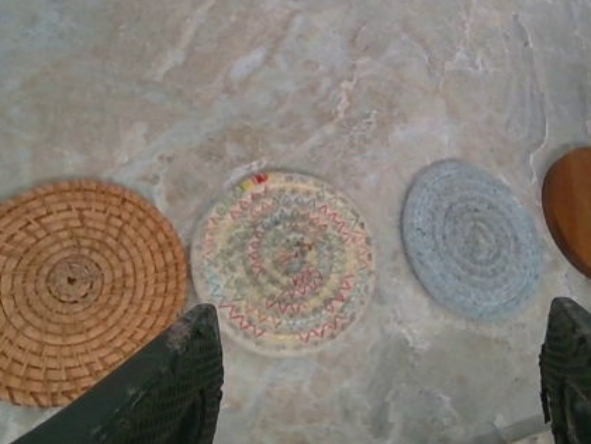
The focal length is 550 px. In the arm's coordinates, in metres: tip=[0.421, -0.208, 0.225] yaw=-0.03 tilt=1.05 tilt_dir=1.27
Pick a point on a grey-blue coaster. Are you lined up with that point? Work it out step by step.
Grey-blue coaster: at (469, 236)
Spot straight below the gripper: (199, 408)
Gap right in the image ≈ 0.160 m
Gap up in the image ≈ 0.108 m
Image right, in the arm's axes = (cos(yaw), sin(yaw)) = (cos(-0.03), sin(-0.03)) = (1.000, -0.030)
Image up, in the arm's axes = (-sin(yaw), cos(yaw)) = (0.030, 1.000)
Move = gap right * image right + gap up * image up = 0.160 * (1.000, -0.030) + 0.108 * (0.030, 1.000) = (0.163, 0.103) m
Goal = tip + move = (0.421, -0.208) + (0.163, 0.103) = (0.584, -0.105) m
Length of the move = sqrt(0.163^2 + 0.103^2) = 0.193 m
Lined up (within 0.02 m)? 0.193 >= 0.02, so no
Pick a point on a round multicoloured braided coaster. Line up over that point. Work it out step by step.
Round multicoloured braided coaster: at (282, 250)
Spot straight below the gripper: (199, 408)
Gap right in the image ≈ 0.034 m
Gap up in the image ≈ 0.082 m
Image right, in the arm's axes = (cos(yaw), sin(yaw)) = (cos(-0.03), sin(-0.03)) = (1.000, -0.030)
Image up, in the arm's axes = (-sin(yaw), cos(yaw)) = (0.030, 1.000)
Move = gap right * image right + gap up * image up = 0.034 * (1.000, -0.030) + 0.082 * (0.030, 1.000) = (0.036, 0.081) m
Goal = tip + move = (0.421, -0.208) + (0.036, 0.081) = (0.457, -0.127) m
Length of the move = sqrt(0.036^2 + 0.081^2) = 0.089 m
Already lined up (within 0.02 m)? 0.089 >= 0.02, so no
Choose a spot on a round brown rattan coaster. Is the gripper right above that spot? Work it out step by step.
Round brown rattan coaster: at (65, 275)
Spot straight below the gripper: (199, 408)
Gap right in the image ≈ -0.072 m
Gap up in the image ≈ 0.056 m
Image right, in the arm's axes = (cos(yaw), sin(yaw)) = (cos(-0.03), sin(-0.03)) = (1.000, -0.030)
Image up, in the arm's axes = (-sin(yaw), cos(yaw)) = (0.030, 1.000)
Move = gap right * image right + gap up * image up = -0.072 * (1.000, -0.030) + 0.056 * (0.030, 1.000) = (-0.070, 0.058) m
Goal = tip + move = (0.421, -0.208) + (-0.070, 0.058) = (0.351, -0.150) m
Length of the move = sqrt((-0.070)^2 + 0.058^2) = 0.091 m
Lined up (within 0.02 m)? 0.091 >= 0.02, so no
